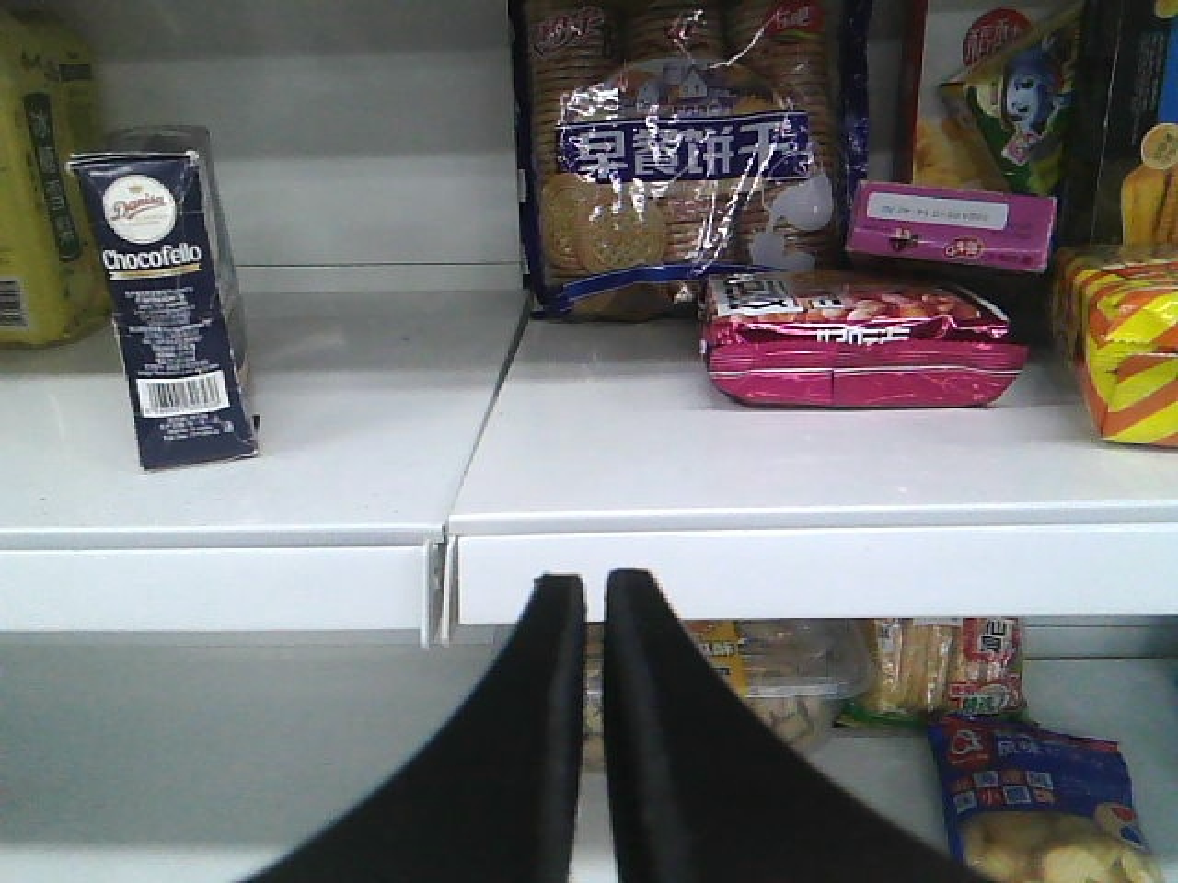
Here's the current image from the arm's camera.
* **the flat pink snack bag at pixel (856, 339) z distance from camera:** 0.362 meters
